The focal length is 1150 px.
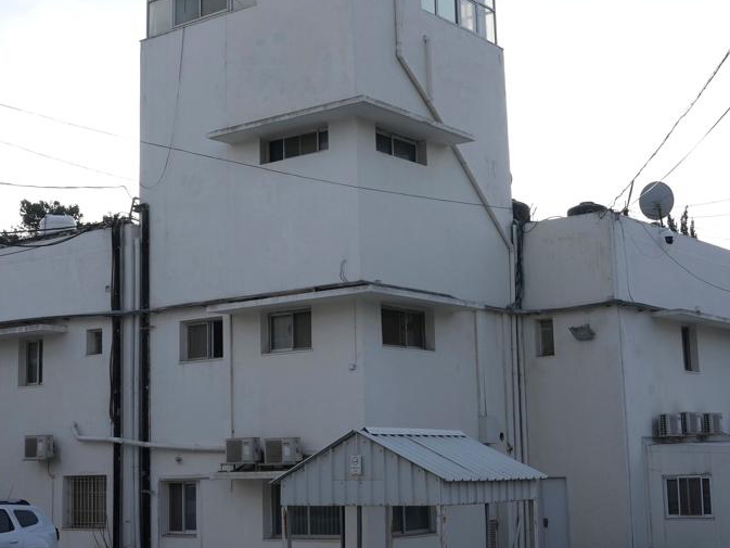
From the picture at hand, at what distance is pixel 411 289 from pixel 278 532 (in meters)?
5.60

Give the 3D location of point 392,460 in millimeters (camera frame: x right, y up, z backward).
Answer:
(453, -3066, -19095)

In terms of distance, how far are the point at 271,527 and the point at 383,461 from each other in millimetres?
5279

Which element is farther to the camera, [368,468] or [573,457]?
[573,457]

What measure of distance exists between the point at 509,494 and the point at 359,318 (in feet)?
15.4

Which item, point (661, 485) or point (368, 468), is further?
point (661, 485)

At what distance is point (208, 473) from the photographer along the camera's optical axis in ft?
80.9

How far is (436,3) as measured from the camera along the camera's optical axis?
86.2ft

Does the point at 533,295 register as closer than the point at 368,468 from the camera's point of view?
No

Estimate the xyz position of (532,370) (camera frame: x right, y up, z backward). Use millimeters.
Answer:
(3981, -2289, -27386)

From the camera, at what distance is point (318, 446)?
2298 cm

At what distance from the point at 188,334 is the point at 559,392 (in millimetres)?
8656

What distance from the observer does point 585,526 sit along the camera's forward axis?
26.0 metres

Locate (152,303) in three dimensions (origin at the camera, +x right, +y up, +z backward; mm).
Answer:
(-4793, -650, -26195)

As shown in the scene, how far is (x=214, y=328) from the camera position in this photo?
25389 mm

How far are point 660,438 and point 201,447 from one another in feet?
34.2

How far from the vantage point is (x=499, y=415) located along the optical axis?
26468mm

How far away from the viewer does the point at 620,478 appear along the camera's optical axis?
1005 inches

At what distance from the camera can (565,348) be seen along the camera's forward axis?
26.8m

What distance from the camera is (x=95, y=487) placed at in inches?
1044

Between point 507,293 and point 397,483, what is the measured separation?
31.4 feet
